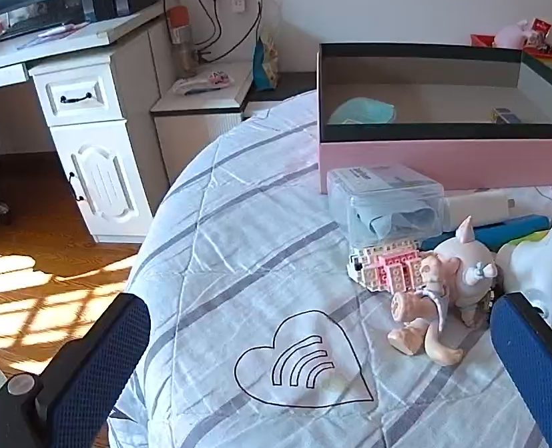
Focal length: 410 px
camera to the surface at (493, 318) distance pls around 10.4cm
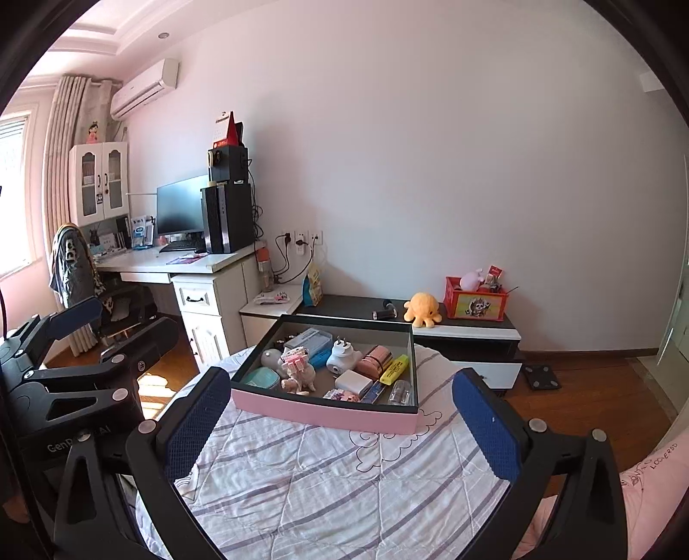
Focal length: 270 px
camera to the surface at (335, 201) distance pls around 142.7cm
